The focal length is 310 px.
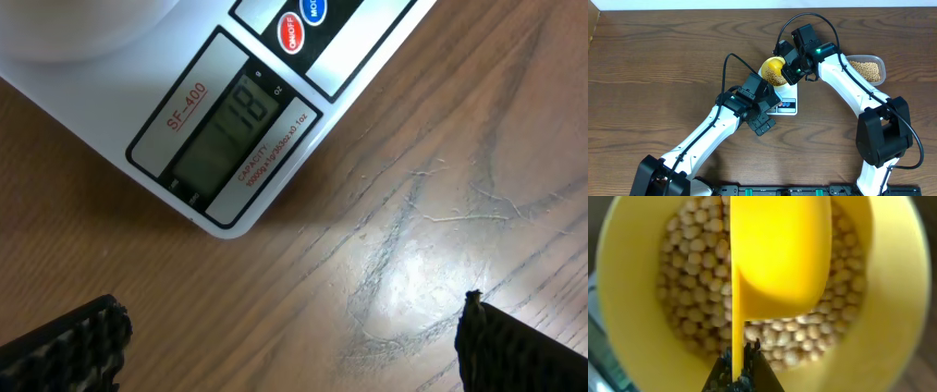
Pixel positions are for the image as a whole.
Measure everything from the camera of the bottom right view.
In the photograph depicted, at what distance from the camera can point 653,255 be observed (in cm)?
14.1

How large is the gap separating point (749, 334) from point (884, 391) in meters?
0.06

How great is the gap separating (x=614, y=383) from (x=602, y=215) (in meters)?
0.11

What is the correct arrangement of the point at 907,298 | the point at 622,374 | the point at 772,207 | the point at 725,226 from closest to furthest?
the point at 772,207 → the point at 907,298 → the point at 725,226 → the point at 622,374

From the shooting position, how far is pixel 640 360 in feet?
0.41

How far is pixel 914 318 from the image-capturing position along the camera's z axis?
4.32 inches

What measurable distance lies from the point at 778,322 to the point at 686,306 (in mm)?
45

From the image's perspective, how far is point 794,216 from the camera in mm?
90

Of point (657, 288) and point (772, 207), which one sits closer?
point (772, 207)

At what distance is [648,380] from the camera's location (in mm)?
123

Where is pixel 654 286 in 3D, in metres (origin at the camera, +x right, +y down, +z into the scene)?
(-0.052, -0.004, 0.144)

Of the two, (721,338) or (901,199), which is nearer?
(901,199)

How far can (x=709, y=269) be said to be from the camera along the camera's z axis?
14.5 centimetres

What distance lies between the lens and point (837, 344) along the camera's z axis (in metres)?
0.15

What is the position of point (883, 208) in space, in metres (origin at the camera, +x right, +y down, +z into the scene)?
(0.043, -0.031, 0.113)

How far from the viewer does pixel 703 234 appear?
144 millimetres

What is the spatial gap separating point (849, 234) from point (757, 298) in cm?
6.8

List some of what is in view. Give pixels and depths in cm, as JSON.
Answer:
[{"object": "yellow scoop", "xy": [778, 222], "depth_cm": 8.9}]
